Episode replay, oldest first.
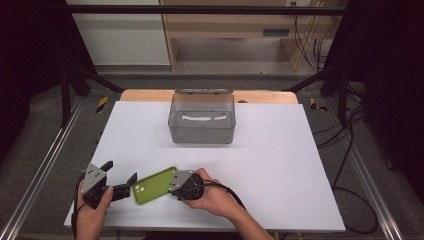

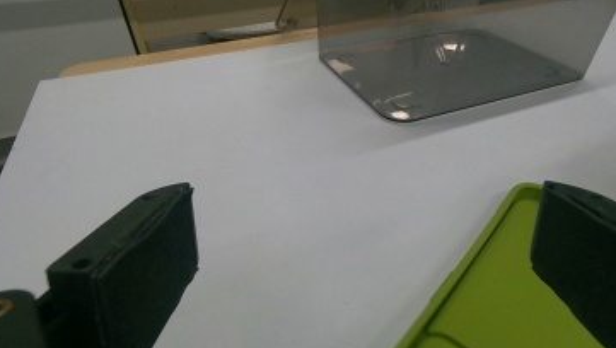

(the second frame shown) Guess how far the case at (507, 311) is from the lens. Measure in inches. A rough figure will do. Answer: 6
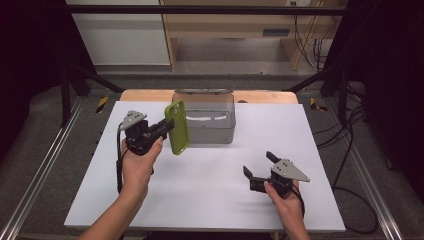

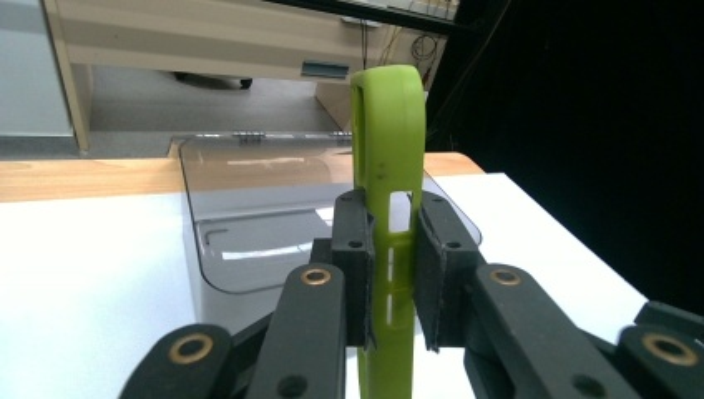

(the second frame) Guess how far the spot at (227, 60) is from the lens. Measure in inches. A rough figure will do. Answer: 16
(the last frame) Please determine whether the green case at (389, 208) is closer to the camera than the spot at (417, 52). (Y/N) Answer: Y
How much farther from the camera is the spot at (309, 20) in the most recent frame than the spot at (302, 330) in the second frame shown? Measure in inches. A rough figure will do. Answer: 46
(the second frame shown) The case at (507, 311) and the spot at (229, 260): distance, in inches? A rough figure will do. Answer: 5
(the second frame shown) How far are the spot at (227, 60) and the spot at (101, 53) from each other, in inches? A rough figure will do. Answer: 44
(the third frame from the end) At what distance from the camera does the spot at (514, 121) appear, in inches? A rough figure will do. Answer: 11
